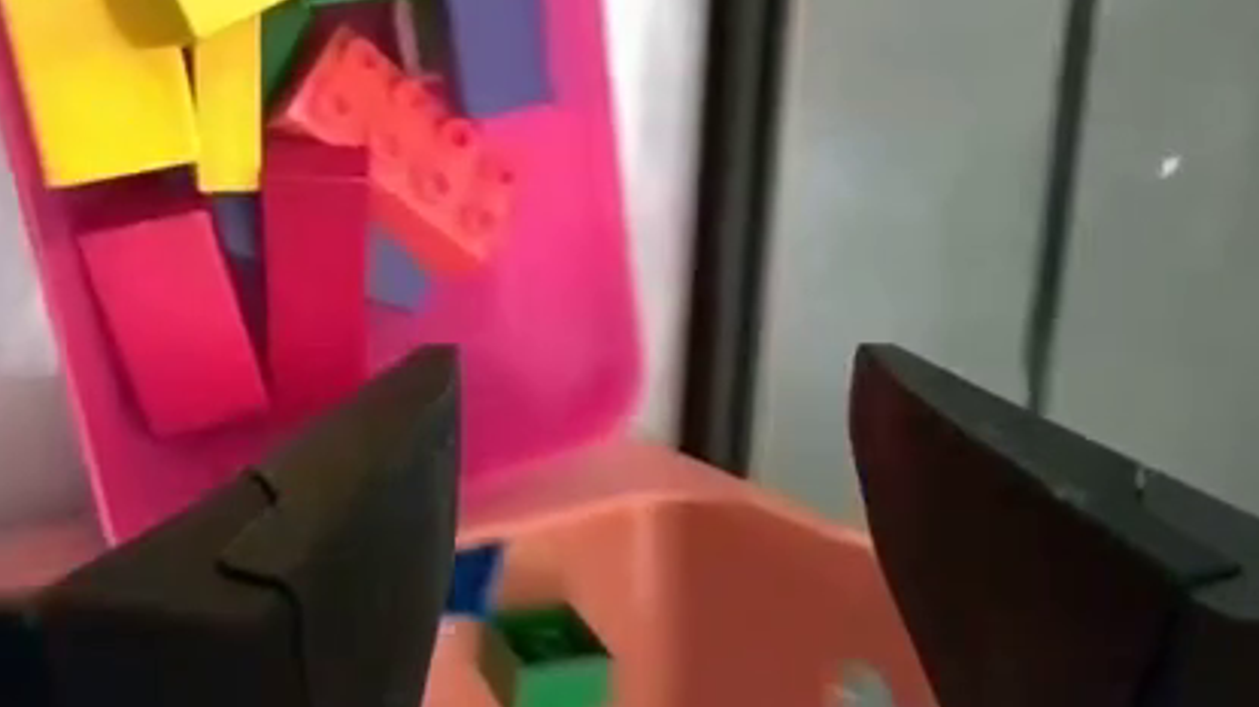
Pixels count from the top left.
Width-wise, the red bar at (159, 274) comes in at 0.031 metres.
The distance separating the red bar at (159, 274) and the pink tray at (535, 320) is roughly 0.101 metres.
